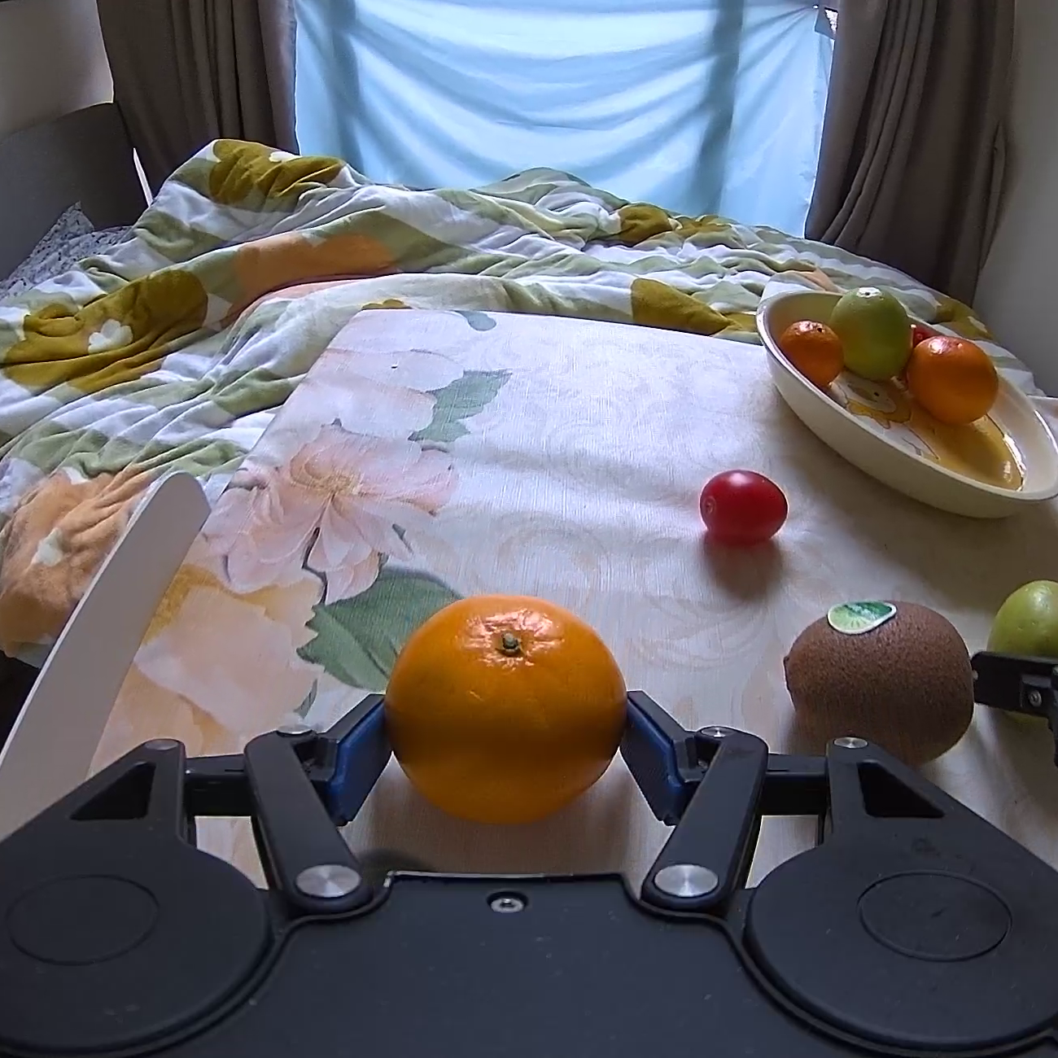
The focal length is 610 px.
is the big orange seen at <504, 699> over 6.8 centimetres wide
[1] No
[2] Yes
Answer:
[1]
How far would I have to move to get from the big orange seen at <504, 699> to the red cherry tomato seen at <743, 509> in a straight line?
[1] 6.4 centimetres
[2] 24.9 centimetres
[3] 49.0 centimetres
[4] 12.6 centimetres
Answer:
[4]
Tell me the distance from the viewpoint to the red cherry tomato seen at <743, 509>.
[1] 20.1 centimetres
[2] 2.6 centimetres
[3] 10.2 centimetres
[4] 5.2 centimetres
Answer:
[1]
